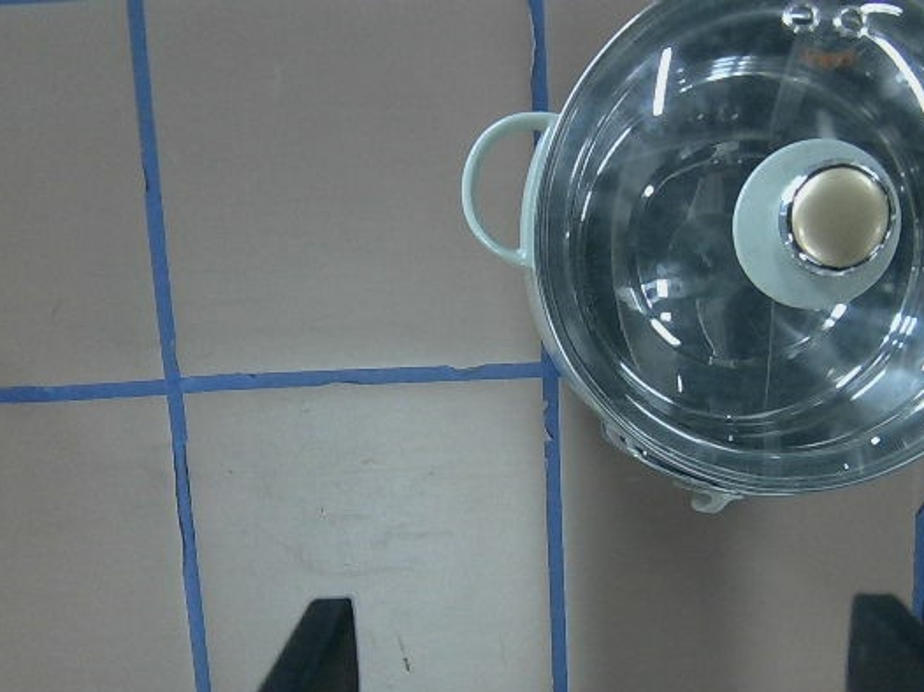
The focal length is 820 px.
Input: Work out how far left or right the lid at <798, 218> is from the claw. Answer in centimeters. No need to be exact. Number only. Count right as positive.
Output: 8
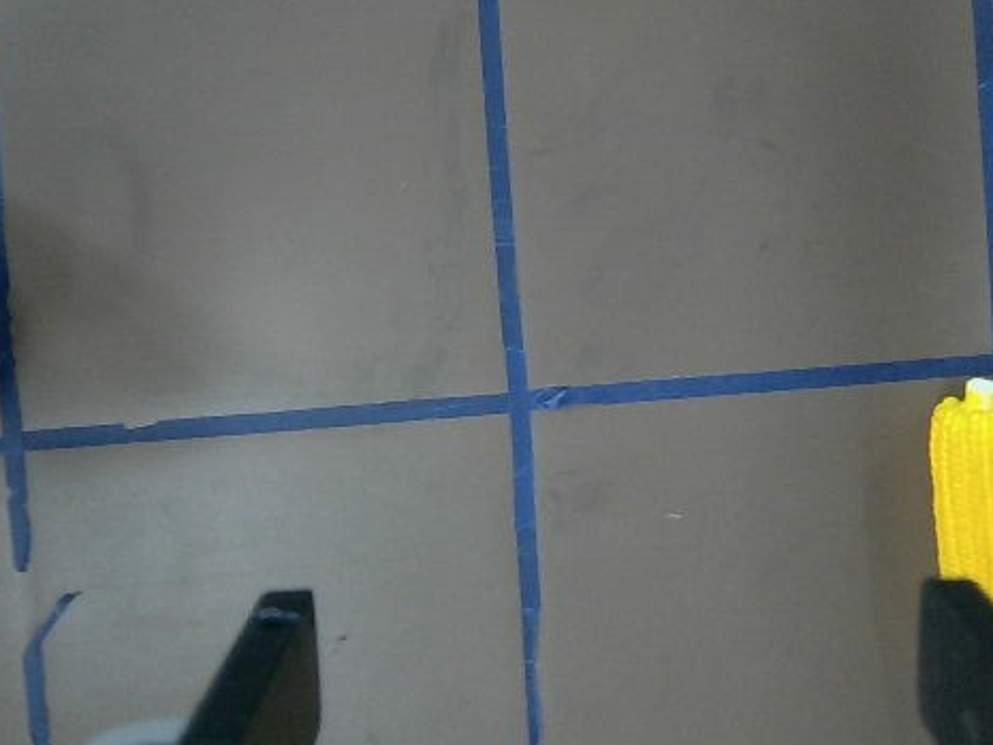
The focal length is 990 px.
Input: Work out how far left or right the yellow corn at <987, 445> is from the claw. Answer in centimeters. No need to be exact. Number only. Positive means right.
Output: 19
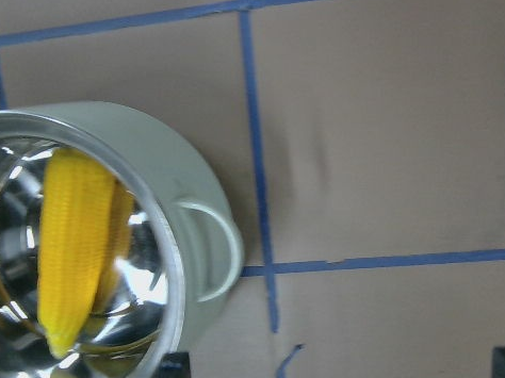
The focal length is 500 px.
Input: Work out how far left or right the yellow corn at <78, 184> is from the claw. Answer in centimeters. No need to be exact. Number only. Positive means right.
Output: -18
